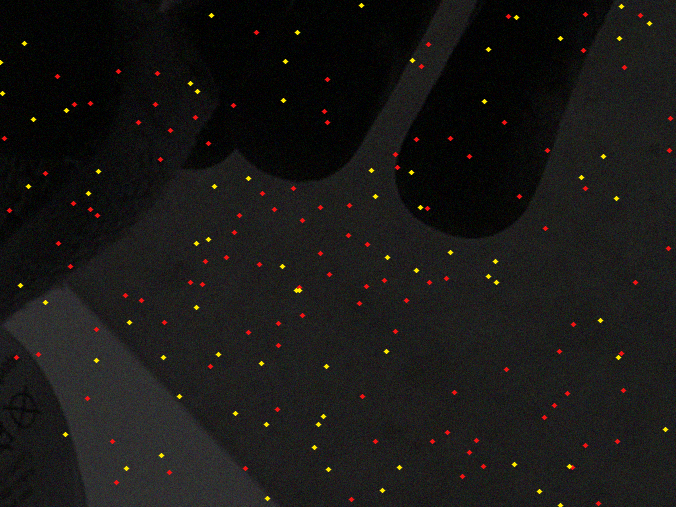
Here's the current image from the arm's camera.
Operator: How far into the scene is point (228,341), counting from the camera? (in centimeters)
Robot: 69.9 centimeters
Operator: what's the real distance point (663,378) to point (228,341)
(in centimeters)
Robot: 30.3 centimeters
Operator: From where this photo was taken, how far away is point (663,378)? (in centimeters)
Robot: 65.7 centimeters
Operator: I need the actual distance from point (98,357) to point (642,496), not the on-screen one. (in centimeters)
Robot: 39.2 centimeters
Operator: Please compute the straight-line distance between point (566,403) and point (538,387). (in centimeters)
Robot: 2.1 centimeters
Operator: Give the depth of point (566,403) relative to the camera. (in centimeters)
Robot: 66.8 centimeters
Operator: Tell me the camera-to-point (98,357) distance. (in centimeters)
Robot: 66.0 centimeters
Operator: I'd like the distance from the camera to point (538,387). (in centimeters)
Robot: 66.9 centimeters
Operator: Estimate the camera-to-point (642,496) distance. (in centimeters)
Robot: 66.9 centimeters
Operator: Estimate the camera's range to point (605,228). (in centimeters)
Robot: 65.0 centimeters
